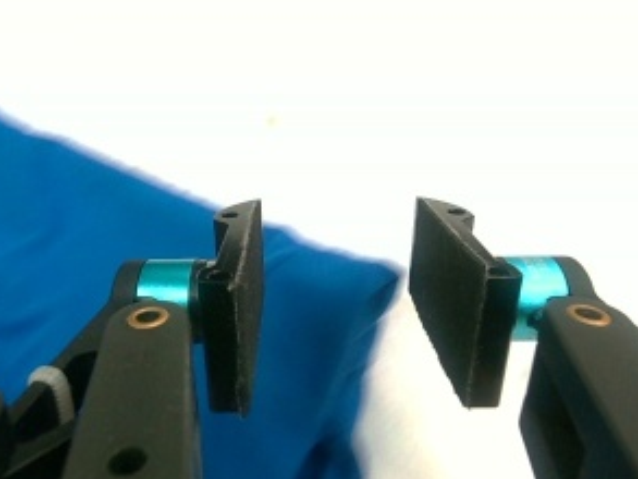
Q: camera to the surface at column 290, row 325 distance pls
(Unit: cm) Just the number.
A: 16.0
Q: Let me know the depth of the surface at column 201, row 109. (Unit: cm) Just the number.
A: 24.3
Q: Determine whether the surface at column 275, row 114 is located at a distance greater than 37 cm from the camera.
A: no
